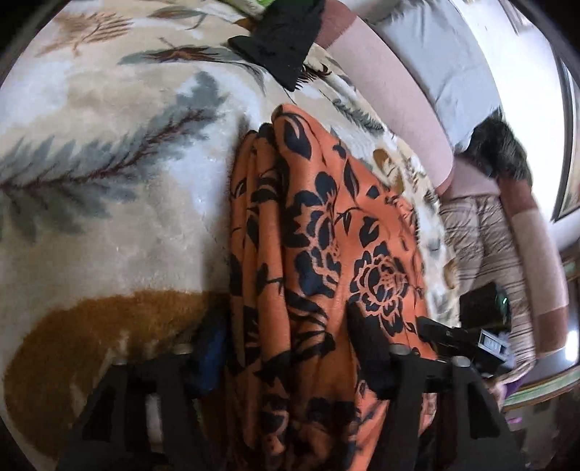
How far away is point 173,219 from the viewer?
0.305 feet

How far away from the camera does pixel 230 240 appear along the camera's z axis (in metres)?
0.12

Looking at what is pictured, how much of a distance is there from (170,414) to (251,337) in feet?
0.15

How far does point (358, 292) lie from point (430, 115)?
74.0 centimetres

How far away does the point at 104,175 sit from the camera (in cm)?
7.9

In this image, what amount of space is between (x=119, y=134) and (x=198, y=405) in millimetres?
145

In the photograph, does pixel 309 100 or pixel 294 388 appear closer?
pixel 294 388

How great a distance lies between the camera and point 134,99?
8.5cm

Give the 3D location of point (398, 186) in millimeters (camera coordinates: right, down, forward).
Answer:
(239, -137, 431)

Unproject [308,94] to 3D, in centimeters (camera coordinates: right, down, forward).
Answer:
(3.0, -23.9, 28.2)

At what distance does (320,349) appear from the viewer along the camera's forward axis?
0.270 feet

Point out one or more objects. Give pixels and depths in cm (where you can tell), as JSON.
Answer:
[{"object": "leaf-patterned blanket", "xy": [109, 181], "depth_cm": 8.0}, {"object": "pink bed rail", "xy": [392, 94], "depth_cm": 44.1}, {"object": "black garment", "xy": [286, 40]}]

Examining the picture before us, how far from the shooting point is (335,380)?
0.253 feet

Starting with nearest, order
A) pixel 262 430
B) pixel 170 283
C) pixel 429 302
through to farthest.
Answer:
pixel 262 430 < pixel 170 283 < pixel 429 302

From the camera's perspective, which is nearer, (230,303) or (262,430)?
(262,430)

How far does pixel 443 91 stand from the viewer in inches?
18.39

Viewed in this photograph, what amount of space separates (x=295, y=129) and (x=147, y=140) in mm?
78

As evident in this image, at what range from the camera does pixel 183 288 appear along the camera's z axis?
0.09m
